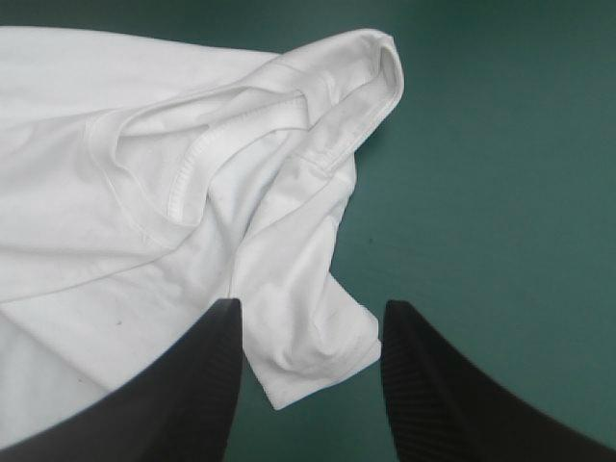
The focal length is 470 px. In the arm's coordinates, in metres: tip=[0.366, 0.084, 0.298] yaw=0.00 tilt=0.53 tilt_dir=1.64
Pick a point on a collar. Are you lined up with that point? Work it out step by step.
Collar: pixel (197, 168)
Going straight down, the gripper lands at: (318, 306)
Gap right in the image ~ -0.091 m
Gap up in the image ~ 0.098 m
Image right, in the arm's axes = (cos(yaw), sin(yaw)) = (cos(0.00), sin(0.00)) = (1.000, 0.000)
Image up, in the arm's axes = (-sin(yaw), cos(yaw)) = (0.000, 1.000)
Move = gap right * image right + gap up * image up = -0.091 * (1.000, 0.000) + 0.098 * (0.000, 1.000) = (-0.091, 0.098) m
Target = tip + move = (0.366, 0.084) + (-0.091, 0.098) = (0.275, 0.182) m
Length of the move = sqrt((-0.091)**2 + 0.098**2) = 0.134 m
Lined up (within 0.02 m)? 0.134 >= 0.02, so no
